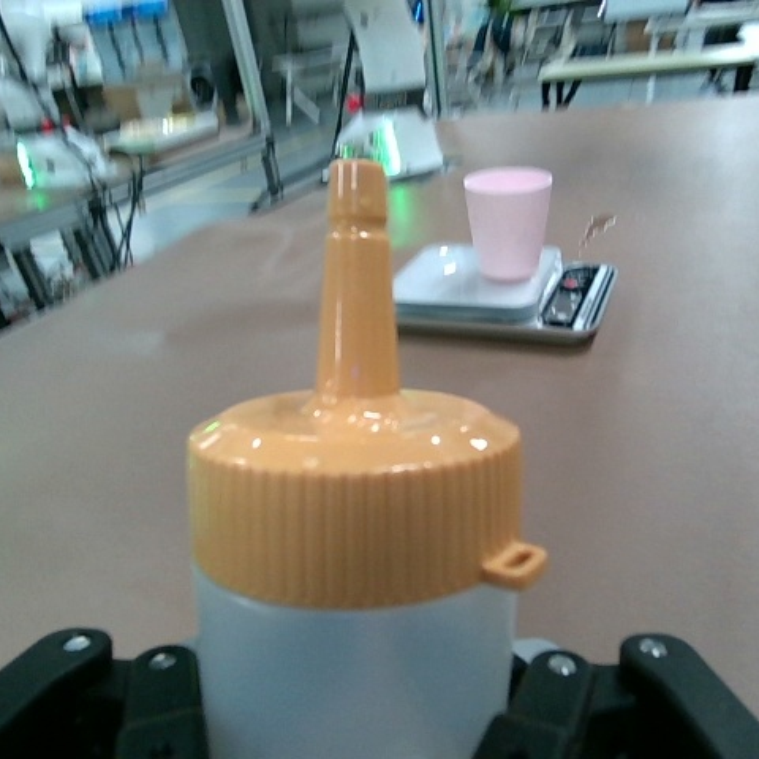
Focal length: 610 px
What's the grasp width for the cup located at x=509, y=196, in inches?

Roughly 2.5 in.

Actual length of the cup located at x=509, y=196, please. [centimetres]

Roughly 10.1 cm.

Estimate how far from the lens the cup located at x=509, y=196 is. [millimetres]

Roughly 498 mm.

